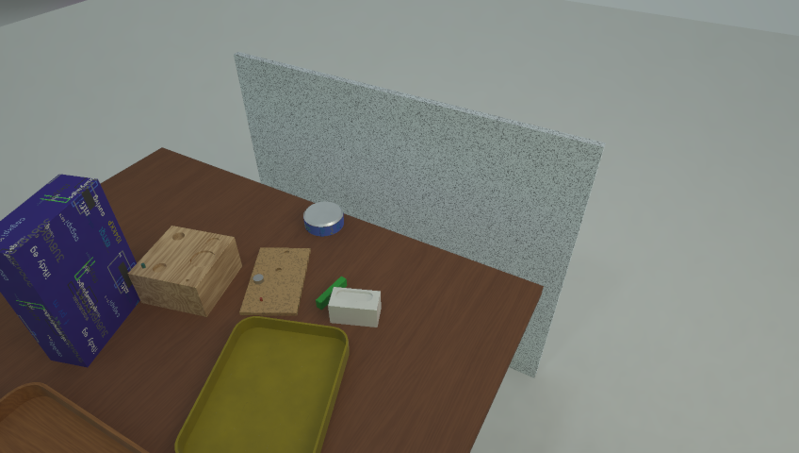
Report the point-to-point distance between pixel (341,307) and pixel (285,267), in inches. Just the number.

7.3

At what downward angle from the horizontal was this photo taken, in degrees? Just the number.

40

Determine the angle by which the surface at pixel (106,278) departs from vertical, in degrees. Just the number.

0

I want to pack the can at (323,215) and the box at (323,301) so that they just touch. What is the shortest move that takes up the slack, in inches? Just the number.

5.5

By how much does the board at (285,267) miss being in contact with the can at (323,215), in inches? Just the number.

1.7

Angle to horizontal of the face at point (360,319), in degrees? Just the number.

90

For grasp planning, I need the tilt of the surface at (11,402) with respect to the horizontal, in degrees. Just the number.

90

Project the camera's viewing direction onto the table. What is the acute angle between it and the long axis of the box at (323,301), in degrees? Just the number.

34

